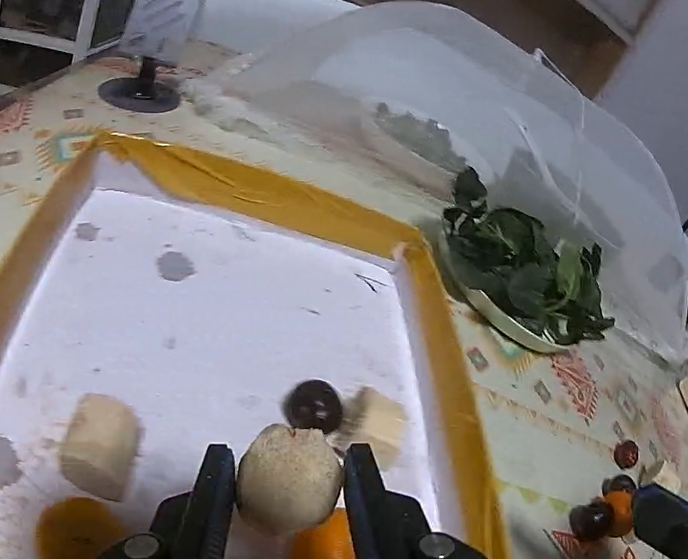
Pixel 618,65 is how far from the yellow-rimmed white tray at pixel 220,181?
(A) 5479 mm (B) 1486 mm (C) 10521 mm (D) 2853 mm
(B)
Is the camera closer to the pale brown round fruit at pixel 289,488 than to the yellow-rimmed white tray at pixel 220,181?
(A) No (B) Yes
(B)
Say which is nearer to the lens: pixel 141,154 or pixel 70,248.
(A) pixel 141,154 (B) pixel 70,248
(B)
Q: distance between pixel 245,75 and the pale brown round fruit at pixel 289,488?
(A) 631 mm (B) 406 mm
(B)
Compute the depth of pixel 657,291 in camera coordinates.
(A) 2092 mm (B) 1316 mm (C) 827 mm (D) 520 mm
(D)
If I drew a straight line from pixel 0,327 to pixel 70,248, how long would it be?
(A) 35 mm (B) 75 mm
(B)
